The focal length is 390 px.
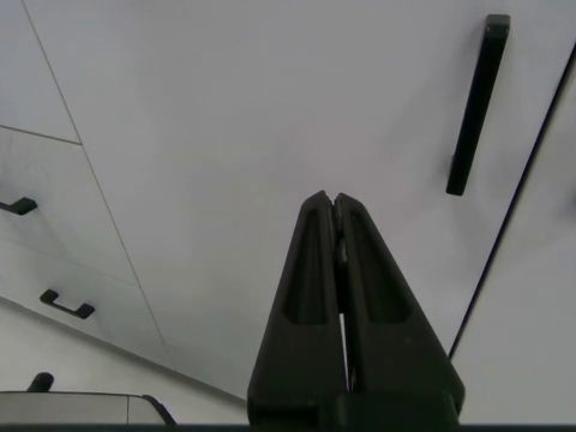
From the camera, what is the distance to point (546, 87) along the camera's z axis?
0.199 meters

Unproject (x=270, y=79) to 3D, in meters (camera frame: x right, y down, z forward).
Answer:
(-0.011, -0.094, 0.274)

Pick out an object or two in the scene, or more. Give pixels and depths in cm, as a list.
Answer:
- white door (283, 108): 28.4 cm

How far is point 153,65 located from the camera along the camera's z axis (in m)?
0.305

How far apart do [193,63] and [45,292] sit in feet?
1.859

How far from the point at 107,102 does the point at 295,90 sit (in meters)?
0.180

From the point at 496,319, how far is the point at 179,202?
1.002 feet

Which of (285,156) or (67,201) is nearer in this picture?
(285,156)

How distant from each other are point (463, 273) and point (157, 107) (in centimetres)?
27.9

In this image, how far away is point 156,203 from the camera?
41.1 centimetres

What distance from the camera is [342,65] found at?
0.245m

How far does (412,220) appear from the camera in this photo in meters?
0.291

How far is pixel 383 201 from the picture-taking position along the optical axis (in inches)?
11.53

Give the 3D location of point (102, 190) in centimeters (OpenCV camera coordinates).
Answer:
(-19.9, -2.8, 43.3)

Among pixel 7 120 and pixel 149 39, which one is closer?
pixel 149 39

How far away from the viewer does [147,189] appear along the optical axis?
1.320ft

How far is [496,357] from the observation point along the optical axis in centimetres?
33.8

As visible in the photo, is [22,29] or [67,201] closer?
[22,29]
